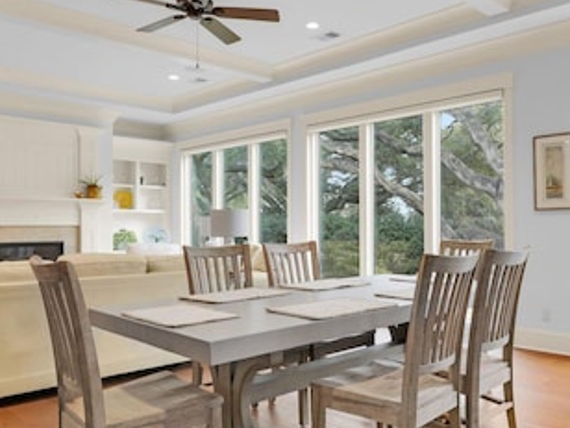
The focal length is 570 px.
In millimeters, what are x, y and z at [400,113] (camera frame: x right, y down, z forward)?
(1204, -1024, 5716)

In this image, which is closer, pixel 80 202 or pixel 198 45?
pixel 198 45

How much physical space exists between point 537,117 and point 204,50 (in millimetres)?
3318

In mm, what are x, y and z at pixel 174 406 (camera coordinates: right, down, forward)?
(-389, 700, 2102)

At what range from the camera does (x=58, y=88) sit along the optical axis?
23.6ft

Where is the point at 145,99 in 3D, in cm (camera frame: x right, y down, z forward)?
(-185, -155, 797)

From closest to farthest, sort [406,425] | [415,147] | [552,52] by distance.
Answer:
[406,425] < [552,52] < [415,147]

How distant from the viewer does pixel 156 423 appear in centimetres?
205

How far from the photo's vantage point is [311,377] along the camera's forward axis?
2679 millimetres

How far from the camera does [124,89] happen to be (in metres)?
7.59

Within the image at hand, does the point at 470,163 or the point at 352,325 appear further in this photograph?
the point at 470,163

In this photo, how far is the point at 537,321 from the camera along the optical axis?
4.59 m

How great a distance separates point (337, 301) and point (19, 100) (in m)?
6.20

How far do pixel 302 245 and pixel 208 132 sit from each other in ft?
15.9

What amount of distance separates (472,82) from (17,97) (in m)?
5.48

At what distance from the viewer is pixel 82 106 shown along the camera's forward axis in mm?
7851

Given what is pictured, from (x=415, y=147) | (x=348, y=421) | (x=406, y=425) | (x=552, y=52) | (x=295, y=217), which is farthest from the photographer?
(x=295, y=217)

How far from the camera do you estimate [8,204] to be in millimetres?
7338

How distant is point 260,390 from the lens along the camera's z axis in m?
2.46

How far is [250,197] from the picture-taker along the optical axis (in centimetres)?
786

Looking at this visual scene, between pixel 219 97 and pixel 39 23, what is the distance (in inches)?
107

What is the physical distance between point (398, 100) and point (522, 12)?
1720mm

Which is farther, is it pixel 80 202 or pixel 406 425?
pixel 80 202
